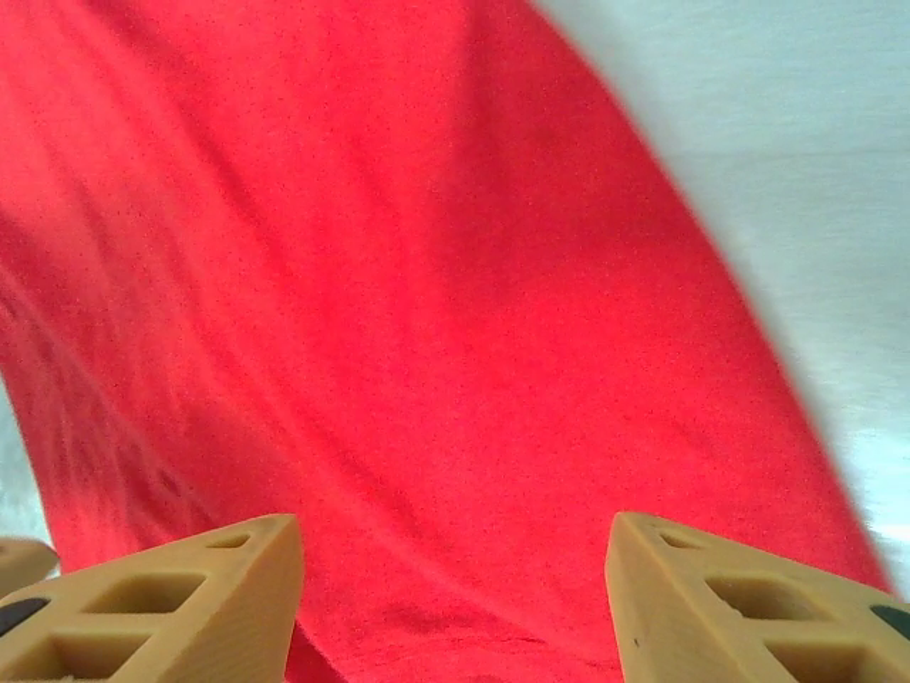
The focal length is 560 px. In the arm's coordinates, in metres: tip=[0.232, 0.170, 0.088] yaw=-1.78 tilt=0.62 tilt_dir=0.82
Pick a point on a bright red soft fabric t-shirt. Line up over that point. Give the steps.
Bright red soft fabric t-shirt: at (351, 266)
Spot straight below the gripper: (599, 422)
Error right in the picture: about -0.089 m
Error up in the picture: about 0.042 m
Picture right, in the arm's axes = (cos(yaw), sin(yaw)) = (cos(-1.78), sin(-1.78)) = (-0.208, -0.978)
Picture up, in the arm's axes = (-sin(yaw), cos(yaw)) = (0.978, -0.208)
Move = error right * picture right + error up * picture up = -0.089 * (-0.208, -0.978) + 0.042 * (0.978, -0.208) = (0.060, 0.078) m
Target = tip + move = (0.232, 0.170) + (0.060, 0.078) = (0.292, 0.248) m
Length of the move = sqrt(0.060^2 + 0.078^2) = 0.098 m
Lined up to begin with (within 0.02 m)? 0.098 >= 0.02, so no
